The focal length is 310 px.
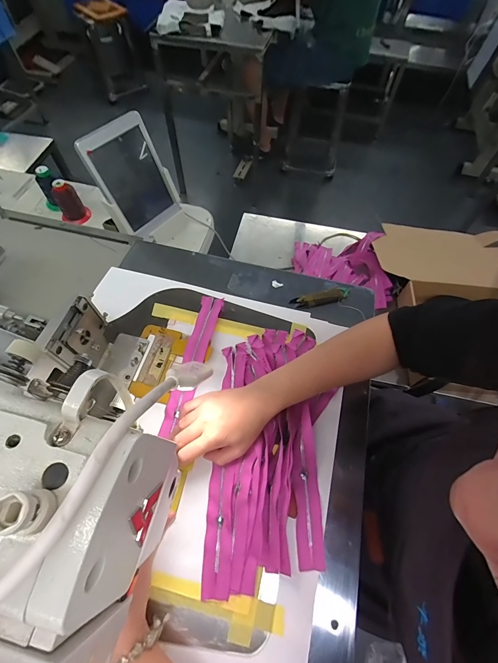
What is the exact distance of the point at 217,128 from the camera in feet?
7.547

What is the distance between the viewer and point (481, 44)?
4.716 ft

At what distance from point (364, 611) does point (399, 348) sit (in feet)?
1.381

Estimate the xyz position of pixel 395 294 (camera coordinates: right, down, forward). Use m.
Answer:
(0.410, -0.105, 0.859)

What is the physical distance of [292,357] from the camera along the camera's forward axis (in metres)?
0.468

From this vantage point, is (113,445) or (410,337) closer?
(113,445)

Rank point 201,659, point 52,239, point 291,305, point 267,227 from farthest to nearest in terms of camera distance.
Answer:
point 267,227 → point 52,239 → point 291,305 → point 201,659

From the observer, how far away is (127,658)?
265 mm

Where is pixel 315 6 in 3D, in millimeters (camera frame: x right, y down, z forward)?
(345, -1673, 1577)

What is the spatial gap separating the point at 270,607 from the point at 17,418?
34.2 cm

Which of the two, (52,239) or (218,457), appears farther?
(52,239)

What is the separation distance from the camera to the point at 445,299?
0.850 metres

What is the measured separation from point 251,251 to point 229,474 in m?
0.679

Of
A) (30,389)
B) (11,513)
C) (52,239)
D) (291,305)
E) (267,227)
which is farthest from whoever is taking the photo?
(267,227)

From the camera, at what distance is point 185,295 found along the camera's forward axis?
0.532m

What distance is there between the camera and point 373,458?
20.22 inches

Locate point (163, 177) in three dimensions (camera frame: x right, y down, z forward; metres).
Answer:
(-0.192, -0.348, 0.691)

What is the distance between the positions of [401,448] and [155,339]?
1.433 ft

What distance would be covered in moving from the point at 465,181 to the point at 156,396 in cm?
224.9

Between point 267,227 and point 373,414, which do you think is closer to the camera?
point 373,414

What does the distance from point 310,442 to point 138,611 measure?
0.251 metres

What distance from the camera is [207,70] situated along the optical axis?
1.526 metres

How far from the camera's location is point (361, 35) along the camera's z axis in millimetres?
1604
